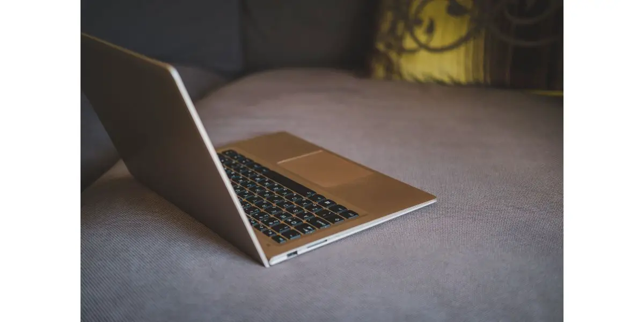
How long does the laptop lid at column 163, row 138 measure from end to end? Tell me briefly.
Around 27.8 cm long.
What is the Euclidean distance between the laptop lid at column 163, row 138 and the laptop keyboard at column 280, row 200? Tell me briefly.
About 14.1 cm.
